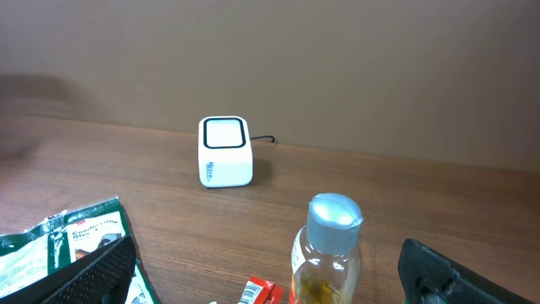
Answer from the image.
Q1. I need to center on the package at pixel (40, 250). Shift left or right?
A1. left

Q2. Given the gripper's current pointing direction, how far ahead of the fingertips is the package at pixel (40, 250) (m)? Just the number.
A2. 0.166

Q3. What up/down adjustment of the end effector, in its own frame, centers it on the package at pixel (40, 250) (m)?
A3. down: 0.165

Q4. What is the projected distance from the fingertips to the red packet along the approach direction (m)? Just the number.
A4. 0.127

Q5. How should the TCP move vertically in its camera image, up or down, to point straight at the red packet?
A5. down

